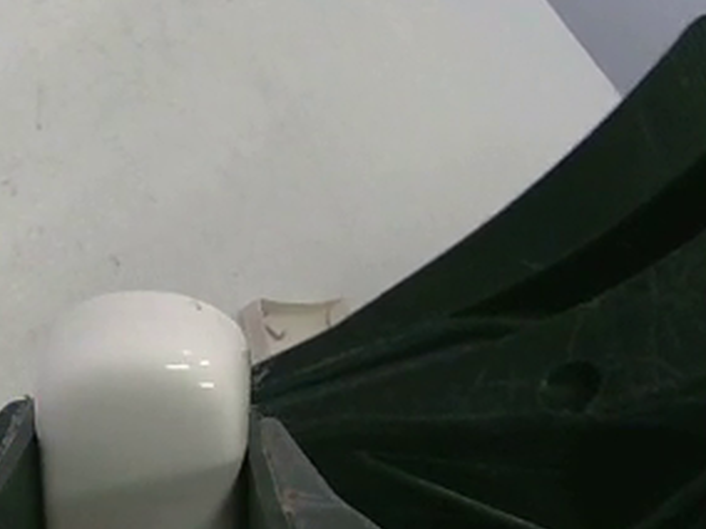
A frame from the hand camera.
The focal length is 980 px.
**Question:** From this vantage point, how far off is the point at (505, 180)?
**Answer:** 0.590 m

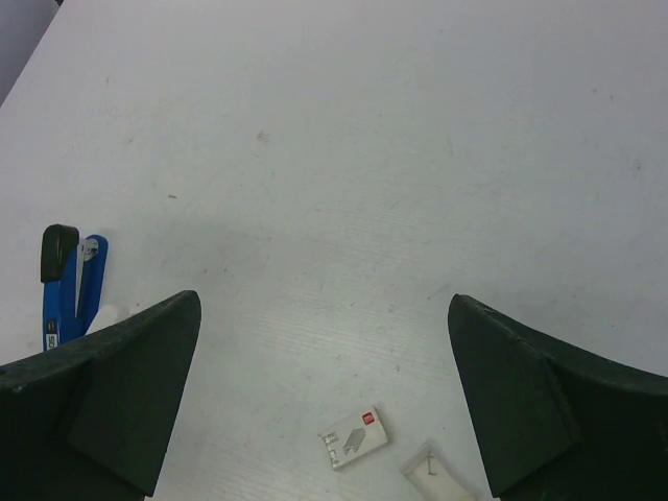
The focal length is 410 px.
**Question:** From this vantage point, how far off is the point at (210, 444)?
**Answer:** 0.373 m

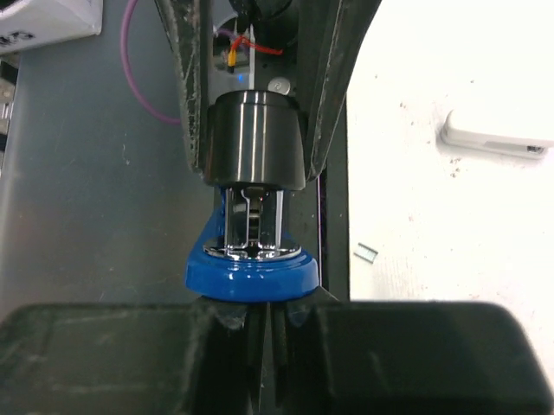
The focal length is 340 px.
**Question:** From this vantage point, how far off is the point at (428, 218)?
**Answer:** 0.371 m

